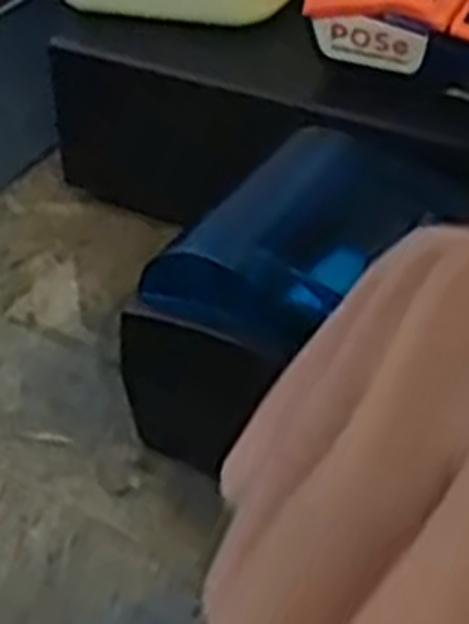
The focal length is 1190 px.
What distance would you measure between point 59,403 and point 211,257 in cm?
13.4

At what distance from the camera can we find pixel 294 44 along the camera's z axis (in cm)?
54.0

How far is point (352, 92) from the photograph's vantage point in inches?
21.29

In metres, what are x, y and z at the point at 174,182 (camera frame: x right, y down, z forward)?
(-0.031, -0.067, 0.613)

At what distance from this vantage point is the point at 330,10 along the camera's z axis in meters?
0.52

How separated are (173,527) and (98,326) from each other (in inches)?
4.83

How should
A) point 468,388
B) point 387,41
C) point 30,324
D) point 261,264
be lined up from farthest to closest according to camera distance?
point 30,324, point 387,41, point 261,264, point 468,388

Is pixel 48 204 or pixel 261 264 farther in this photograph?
pixel 48 204

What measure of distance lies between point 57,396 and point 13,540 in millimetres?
79

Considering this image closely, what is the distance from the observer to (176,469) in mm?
504

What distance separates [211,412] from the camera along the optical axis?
1.577 feet

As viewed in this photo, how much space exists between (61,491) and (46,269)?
14.7 centimetres

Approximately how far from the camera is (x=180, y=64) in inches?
22.40

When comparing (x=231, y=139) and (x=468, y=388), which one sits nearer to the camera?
(x=468, y=388)

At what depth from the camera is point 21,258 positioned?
0.62m

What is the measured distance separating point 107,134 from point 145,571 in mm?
239

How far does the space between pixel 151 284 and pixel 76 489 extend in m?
0.10

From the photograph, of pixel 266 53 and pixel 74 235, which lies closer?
pixel 266 53

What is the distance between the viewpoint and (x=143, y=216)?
2.078 feet

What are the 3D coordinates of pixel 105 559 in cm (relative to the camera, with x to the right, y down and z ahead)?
(-5.1, 9.6, 47.5)

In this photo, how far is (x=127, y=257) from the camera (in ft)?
2.00

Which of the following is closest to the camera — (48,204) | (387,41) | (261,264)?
(261,264)

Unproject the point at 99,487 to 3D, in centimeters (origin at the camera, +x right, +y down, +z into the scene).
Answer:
(-5.6, 7.3, 50.1)
